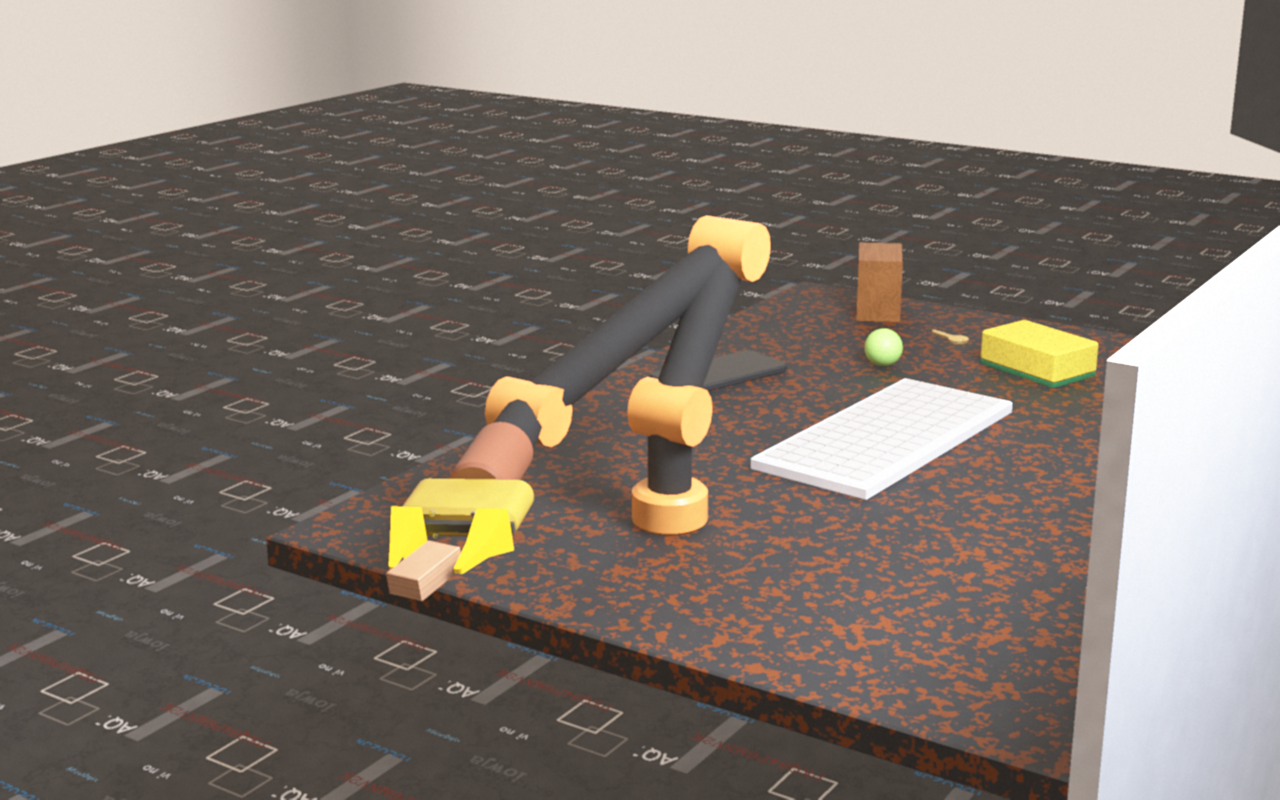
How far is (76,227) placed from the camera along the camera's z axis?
214.95 inches

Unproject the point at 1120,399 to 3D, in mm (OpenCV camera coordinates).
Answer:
(294, 0, 1070)

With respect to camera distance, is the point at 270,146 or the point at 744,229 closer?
the point at 744,229

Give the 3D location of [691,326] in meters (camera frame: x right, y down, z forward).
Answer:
(0.046, -0.065, 1.554)

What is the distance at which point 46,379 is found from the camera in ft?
13.333

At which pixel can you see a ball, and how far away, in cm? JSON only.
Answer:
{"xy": [883, 347], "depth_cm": 198.7}

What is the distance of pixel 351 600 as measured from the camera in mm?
2958

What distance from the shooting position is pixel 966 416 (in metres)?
1.803

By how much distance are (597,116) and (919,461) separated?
5691mm

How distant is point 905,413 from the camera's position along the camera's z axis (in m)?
1.812

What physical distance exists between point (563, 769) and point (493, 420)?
1.049 metres

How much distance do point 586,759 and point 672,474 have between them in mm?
1026

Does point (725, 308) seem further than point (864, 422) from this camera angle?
No

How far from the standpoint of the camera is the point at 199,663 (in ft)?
9.015

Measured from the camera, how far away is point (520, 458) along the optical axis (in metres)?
1.436

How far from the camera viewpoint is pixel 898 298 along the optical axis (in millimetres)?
2165

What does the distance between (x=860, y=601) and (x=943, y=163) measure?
16.668 ft

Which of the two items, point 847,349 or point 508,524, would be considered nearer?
point 508,524
